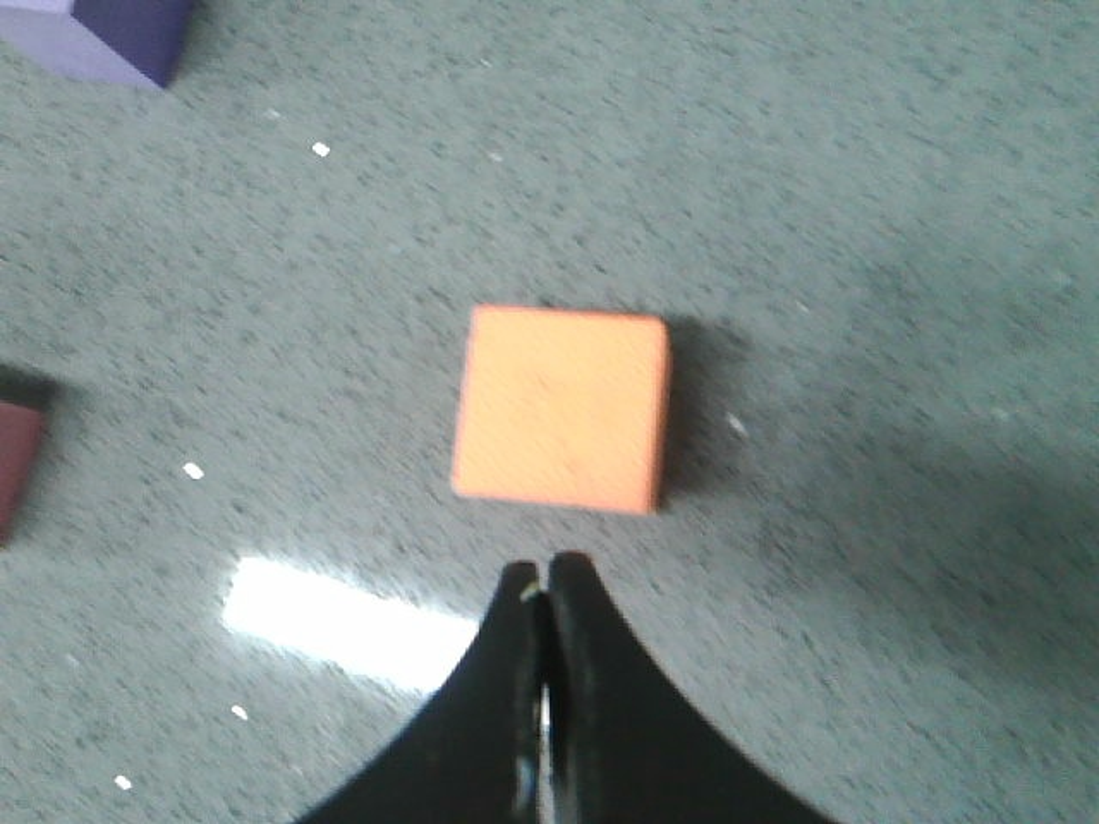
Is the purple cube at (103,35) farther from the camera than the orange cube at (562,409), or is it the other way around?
The purple cube
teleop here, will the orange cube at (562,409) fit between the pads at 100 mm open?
Yes
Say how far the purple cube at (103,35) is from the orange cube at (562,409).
Roughly 238 mm
